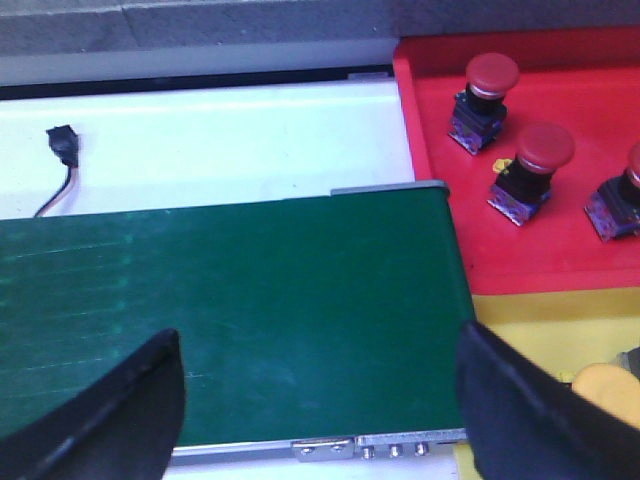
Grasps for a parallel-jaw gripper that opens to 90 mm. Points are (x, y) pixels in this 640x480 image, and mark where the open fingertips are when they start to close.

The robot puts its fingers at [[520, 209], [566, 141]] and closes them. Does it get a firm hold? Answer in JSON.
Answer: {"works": true}

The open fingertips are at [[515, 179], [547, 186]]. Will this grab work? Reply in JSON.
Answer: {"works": false, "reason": "too_narrow"}

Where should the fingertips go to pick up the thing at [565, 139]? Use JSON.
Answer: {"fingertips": [[509, 143], [556, 198]]}

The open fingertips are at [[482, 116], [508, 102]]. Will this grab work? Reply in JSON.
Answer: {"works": false, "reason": "finger_hits_object"}

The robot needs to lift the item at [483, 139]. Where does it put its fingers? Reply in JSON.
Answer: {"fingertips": [[446, 69], [521, 132]]}

